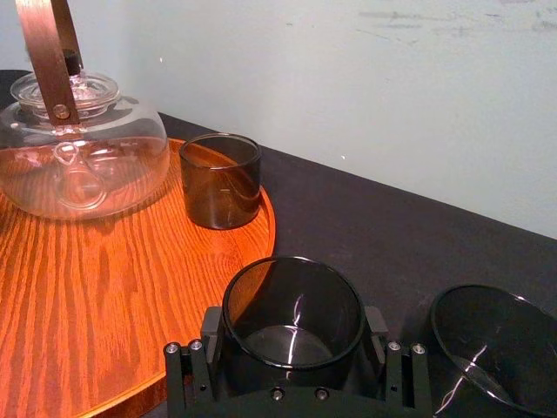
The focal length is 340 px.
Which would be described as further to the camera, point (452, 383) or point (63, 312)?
point (63, 312)

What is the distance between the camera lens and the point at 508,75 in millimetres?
285

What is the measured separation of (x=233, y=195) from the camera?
0.889ft

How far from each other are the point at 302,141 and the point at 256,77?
0.10 m

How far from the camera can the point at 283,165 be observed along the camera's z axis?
15.78 inches

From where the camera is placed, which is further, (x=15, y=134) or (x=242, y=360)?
(x=15, y=134)

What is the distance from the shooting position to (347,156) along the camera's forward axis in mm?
397

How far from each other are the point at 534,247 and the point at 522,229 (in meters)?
0.03

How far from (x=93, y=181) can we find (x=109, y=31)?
1.246 feet

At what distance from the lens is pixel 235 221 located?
11.18 inches

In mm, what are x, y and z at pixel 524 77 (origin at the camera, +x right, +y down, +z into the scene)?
(202, -114, 280)

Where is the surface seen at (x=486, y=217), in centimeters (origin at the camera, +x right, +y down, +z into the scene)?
(20.1, 0.3, 33.2)

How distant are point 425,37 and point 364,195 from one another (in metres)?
0.15

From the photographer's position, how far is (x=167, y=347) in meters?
0.15

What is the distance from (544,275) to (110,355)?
31.2cm

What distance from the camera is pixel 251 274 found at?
0.18 meters

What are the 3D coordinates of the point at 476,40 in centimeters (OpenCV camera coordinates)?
(16.5, -14.7, 28.6)

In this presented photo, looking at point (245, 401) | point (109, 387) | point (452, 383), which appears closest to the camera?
point (245, 401)

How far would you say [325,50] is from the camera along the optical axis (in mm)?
357

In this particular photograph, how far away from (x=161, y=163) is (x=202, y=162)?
0.124 ft

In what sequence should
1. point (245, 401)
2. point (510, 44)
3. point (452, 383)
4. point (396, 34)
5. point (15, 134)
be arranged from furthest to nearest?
point (396, 34), point (510, 44), point (15, 134), point (452, 383), point (245, 401)

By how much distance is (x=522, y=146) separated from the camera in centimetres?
30.1

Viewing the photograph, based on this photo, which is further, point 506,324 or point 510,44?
point 510,44
